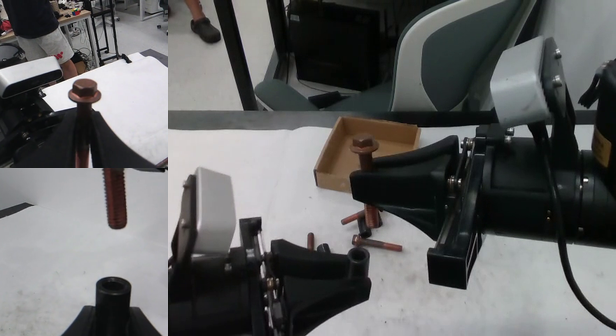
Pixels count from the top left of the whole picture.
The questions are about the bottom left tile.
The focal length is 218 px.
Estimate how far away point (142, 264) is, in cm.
61.7
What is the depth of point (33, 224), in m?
0.709
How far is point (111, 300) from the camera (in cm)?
10.4
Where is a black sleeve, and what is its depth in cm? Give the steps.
Pixel: (113, 311)
Edge pixels: (95, 312), (129, 313)
Apparent size = √((129 − 95)² + (313 − 312)²) = 34 px
Actual size ≈ 1.8 cm
Distance = focal length × actual size ÷ apparent size = 218 × 1.8 ÷ 34 = 11.5 cm
